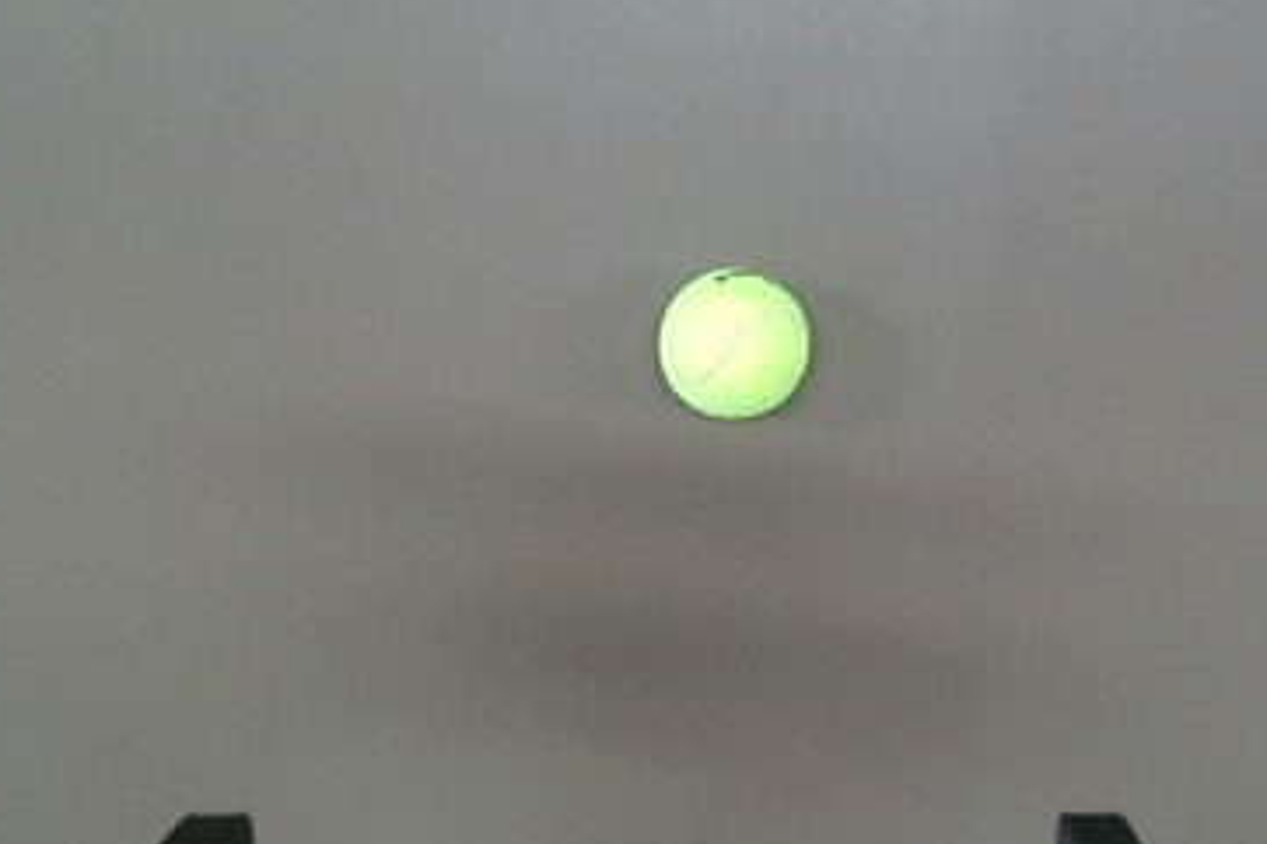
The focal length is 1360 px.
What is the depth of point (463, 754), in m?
0.662
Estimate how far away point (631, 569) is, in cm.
64.6
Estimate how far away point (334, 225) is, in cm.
62.6
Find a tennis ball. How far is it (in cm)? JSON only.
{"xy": [729, 341], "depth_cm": 58.7}
